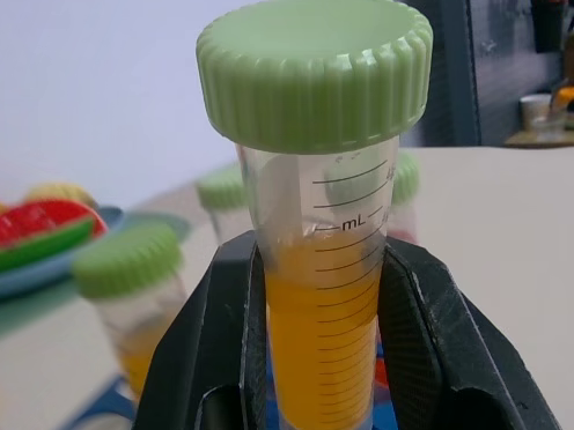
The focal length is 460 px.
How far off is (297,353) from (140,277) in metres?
0.067

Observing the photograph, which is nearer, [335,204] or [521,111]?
[335,204]

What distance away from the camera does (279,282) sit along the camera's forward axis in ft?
0.282

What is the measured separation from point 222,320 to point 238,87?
0.033 m

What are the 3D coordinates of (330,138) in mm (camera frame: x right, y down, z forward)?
(6, -10, 61)

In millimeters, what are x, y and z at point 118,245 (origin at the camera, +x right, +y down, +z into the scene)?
(-56, 10, 151)

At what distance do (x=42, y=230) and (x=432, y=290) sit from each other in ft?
1.565

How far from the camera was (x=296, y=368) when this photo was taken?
0.324ft

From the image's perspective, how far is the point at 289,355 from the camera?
0.098 meters

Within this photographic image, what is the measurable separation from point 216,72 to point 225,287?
0.034m

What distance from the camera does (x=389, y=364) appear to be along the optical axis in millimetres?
86

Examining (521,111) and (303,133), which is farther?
(521,111)

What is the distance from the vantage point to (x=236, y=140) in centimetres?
6.6

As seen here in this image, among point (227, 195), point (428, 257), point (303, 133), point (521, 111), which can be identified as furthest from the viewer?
point (521, 111)

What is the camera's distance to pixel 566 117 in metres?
1.201

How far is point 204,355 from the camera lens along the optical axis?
0.203 ft

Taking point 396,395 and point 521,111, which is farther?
point 521,111

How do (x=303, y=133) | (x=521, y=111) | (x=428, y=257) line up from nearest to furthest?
(x=303, y=133), (x=428, y=257), (x=521, y=111)

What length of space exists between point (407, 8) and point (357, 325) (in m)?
0.059

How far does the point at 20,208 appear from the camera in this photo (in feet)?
1.591

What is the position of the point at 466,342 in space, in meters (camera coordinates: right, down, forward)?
(0.025, 0.018, 0.063)

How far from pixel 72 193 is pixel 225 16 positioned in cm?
52.0

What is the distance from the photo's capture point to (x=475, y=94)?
1106mm
